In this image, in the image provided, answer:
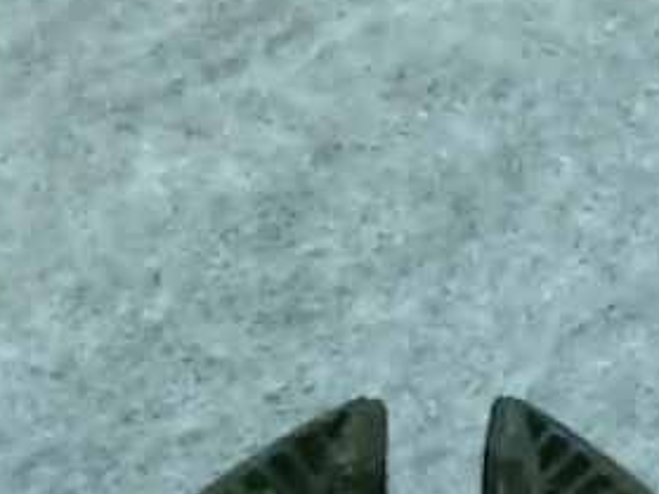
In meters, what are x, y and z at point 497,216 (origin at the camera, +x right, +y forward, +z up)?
(0.025, 0.159, 0.005)

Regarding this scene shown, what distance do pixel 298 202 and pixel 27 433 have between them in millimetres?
52

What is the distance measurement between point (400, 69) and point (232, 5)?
29mm

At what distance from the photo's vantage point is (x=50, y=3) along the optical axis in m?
0.179

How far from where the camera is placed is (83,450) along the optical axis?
162mm

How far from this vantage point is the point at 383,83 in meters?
0.166

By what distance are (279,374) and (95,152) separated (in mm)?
46

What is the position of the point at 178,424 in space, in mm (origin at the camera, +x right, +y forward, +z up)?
(-22, 161, -26)

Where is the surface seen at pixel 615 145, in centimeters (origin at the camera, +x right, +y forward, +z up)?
(4.3, 15.8, 1.5)

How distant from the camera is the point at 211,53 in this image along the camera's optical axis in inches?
6.78

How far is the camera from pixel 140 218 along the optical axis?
6.62 inches

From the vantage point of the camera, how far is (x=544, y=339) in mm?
154

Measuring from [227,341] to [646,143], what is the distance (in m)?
0.070

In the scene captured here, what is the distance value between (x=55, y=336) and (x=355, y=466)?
0.233 ft

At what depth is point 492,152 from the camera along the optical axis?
0.161 meters

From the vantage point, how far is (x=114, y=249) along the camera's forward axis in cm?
16.8

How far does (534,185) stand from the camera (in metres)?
0.159
